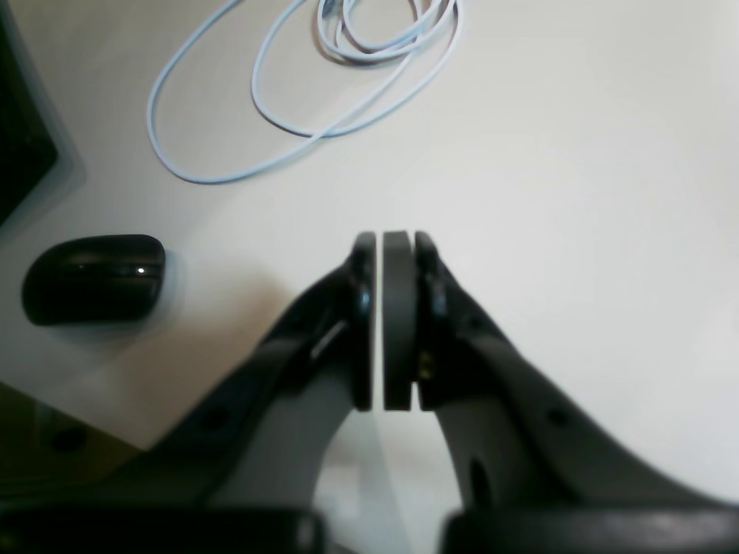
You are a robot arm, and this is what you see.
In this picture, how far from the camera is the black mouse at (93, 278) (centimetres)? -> 27.5 centimetres.
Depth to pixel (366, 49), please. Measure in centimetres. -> 29.7 centimetres.
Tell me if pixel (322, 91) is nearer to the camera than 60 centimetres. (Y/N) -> Y.
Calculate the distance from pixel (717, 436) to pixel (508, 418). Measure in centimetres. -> 15.5 centimetres.
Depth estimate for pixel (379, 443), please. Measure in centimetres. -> 20.5 centimetres.
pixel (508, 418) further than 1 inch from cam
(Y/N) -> Y.
